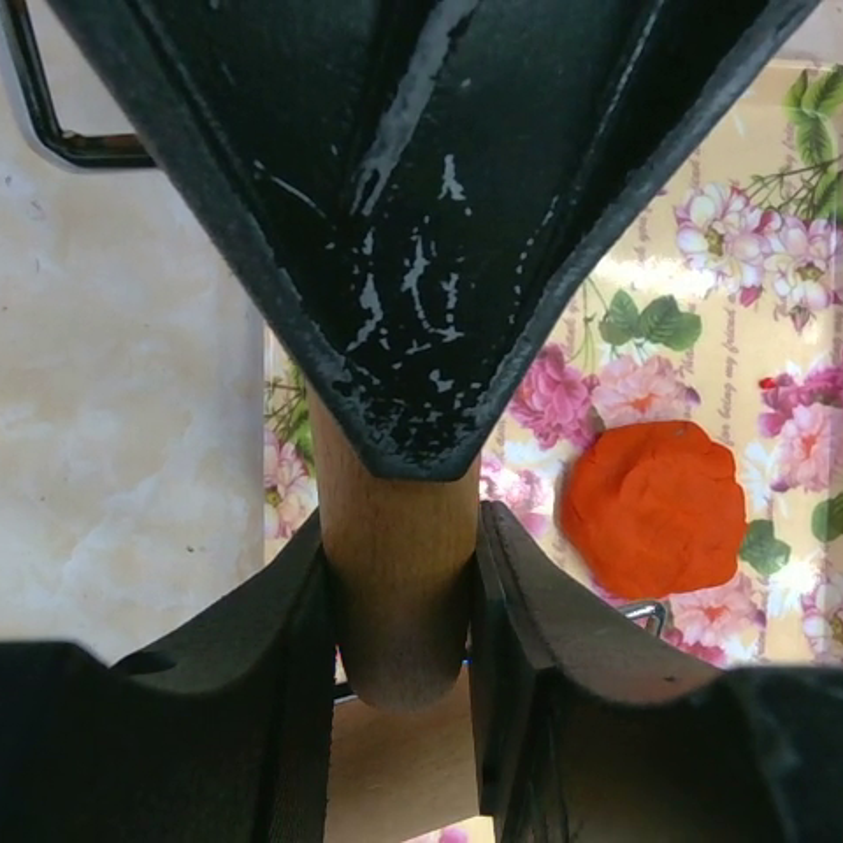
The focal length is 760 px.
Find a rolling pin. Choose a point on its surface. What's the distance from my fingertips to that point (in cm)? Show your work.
Where the fingertips would meet: pixel (414, 520), depth ≈ 14.9 cm
Rolling pin: pixel (392, 580), depth ≈ 10.9 cm
Forward = object depth - fingertip depth = 10.9 - 14.9 = -4.0 cm
Right of the fingertips ≈ -0.3 cm
Down from the fingertips ≈ 0.3 cm
Total distance = √(forward² + right² + down²) = √((-4.0)² + (-0.3)² + 0.3²) = 4.0 cm
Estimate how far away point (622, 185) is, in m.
0.06
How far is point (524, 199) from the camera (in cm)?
6.4
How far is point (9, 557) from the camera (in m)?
0.26
